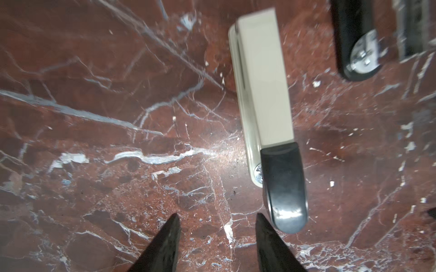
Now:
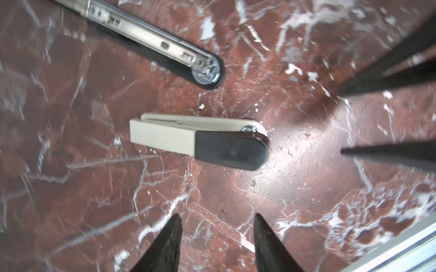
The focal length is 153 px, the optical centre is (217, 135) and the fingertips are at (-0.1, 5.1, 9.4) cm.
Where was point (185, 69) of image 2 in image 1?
[353, 27]
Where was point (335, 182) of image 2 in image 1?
[334, 229]
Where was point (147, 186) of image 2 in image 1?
[179, 109]
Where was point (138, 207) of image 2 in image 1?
[146, 123]
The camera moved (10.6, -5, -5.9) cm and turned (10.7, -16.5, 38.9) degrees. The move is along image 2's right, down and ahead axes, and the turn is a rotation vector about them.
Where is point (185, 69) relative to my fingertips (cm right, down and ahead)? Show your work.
Same point in image 1: (353, 27)
Lens distortion: small
Without the rotation = (353, 27) rotated by (-10.7, 16.5, -38.9) degrees = (308, -31)
Shift in x = 308 - 185 = 123 px
Pixels from centre = 308 - 217 = 91 px
Depth = (focal length * move right - pixels from centre * move ahead) / shift = (153 * 10.6 - 91 * (-5.9)) / 123 = (1621.8 - (-536.9)) / 123 = 2158.7 / 123 = 17.6 cm
Right of the camera ≈ -3.6 cm
Down from the camera ≈ -7.1 cm
Offset = (right, down, depth) - fingertips = (-3.6, -7.1, 17.6) - (-0.1, 5.1, 9.4) = (-3.5, -12.2, 8.2) cm
Is that point where the fingertips would close? no
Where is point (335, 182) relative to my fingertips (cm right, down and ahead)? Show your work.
Same point in image 1: (334, 229)
Lens distortion: small
Without the rotation = (334, 229) rotated by (-10.7, 16.5, -38.9) degrees = (521, 148)
Shift in x = 521 - 335 = 186 px
Pixels from centre = 521 - 217 = 304 px
Depth = (focal length * move right - pixels from centre * move ahead) / shift = (153 * 10.6 - 304 * (-5.9)) / 186 = (1621.8 - (-1793.6)) / 186 = 3415.4 / 186 = 18.4 cm
Right of the camera ≈ 14.3 cm
Down from the camera ≈ 5.3 cm
Offset = (right, down, depth) - fingertips = (14.3, 5.3, 18.4) - (-0.1, 5.1, 9.4) = (14.4, 0.2, 9.0) cm
Is that point where the fingertips would close? no
